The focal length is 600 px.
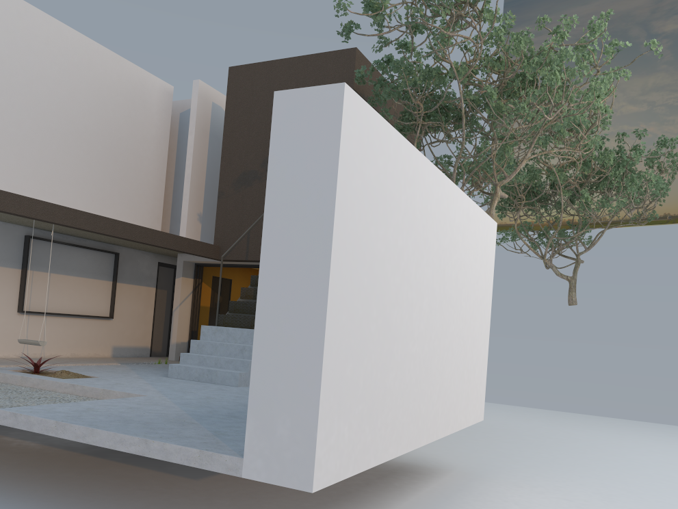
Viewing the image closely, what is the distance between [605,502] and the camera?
6.08 meters

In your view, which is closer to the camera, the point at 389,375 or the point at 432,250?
the point at 389,375

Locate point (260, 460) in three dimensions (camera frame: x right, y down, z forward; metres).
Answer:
(-0.47, 1.21, 3.48)

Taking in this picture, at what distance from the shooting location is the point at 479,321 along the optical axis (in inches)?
264

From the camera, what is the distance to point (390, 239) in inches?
168

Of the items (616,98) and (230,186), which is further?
(616,98)

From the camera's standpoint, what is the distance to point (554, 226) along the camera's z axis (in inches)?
807

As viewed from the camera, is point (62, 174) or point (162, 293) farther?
point (162, 293)

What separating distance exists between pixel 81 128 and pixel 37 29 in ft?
5.47

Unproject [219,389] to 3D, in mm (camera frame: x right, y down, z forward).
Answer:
(-1416, 1604, 7070)

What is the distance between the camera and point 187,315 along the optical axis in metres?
12.4

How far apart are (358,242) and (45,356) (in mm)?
8595

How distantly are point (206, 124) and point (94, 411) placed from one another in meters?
9.14

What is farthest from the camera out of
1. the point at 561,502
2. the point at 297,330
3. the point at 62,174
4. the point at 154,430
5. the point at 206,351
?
the point at 62,174

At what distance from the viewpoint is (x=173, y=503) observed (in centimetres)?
494

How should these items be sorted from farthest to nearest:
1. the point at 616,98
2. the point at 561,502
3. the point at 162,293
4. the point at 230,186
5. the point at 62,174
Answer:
1. the point at 616,98
2. the point at 162,293
3. the point at 230,186
4. the point at 62,174
5. the point at 561,502

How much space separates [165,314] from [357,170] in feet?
33.7

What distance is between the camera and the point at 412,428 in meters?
4.79

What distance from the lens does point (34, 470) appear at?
563cm

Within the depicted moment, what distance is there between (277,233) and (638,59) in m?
19.7

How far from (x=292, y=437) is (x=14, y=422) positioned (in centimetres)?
245

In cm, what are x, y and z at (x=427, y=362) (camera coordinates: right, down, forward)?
(75, 91, 507)

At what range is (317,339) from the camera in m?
3.43
